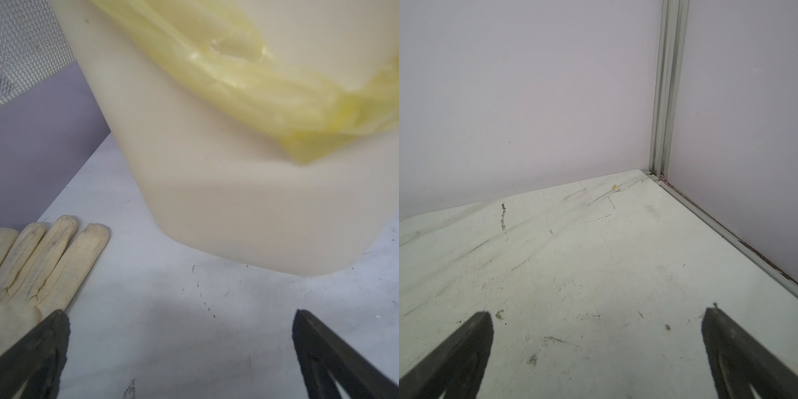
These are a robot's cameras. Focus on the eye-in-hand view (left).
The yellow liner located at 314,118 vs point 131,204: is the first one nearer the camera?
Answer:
Yes
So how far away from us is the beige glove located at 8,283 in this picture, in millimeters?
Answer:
192 mm from the camera.
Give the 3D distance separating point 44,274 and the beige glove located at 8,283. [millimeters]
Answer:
My estimate is 33 mm.
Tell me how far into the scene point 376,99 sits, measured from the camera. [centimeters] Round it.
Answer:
Somewhere near 7 cm.
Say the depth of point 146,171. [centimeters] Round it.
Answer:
It's about 14 cm away.
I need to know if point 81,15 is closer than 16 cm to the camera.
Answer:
Yes
